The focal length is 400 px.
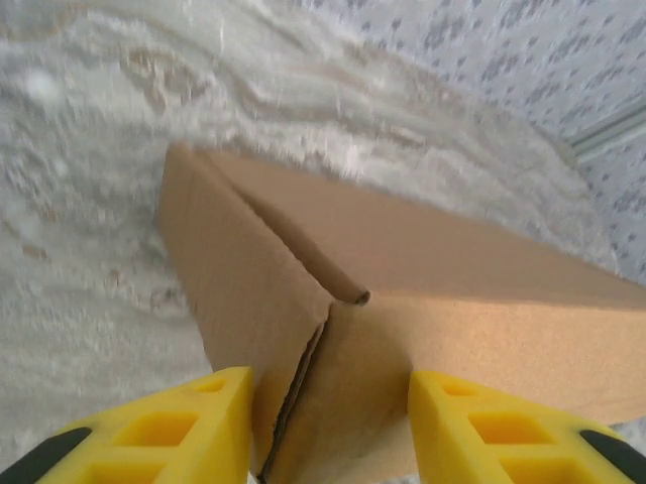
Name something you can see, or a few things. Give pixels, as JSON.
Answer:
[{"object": "box", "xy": [424, 262]}]

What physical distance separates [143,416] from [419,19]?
1.541 ft

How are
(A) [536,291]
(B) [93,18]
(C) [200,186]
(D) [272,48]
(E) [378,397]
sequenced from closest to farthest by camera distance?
(E) [378,397] → (A) [536,291] → (C) [200,186] → (B) [93,18] → (D) [272,48]

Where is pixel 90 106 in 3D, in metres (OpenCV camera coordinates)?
(-0.131, -0.075, 0.216)

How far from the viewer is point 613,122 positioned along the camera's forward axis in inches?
26.38

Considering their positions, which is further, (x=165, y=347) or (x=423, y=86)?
(x=423, y=86)

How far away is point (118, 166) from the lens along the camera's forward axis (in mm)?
213

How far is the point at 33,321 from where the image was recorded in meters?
0.168

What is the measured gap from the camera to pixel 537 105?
60.9 cm

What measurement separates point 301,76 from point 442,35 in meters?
0.222

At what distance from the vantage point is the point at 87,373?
17.3 centimetres

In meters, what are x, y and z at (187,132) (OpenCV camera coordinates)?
(-0.088, -0.069, 0.246)

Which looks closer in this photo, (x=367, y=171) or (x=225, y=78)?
(x=225, y=78)

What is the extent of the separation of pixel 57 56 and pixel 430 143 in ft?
1.054

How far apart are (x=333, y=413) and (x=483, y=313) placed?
47mm

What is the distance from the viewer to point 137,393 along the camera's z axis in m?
0.181

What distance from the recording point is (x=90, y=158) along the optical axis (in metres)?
0.206

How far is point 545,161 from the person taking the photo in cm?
58.5
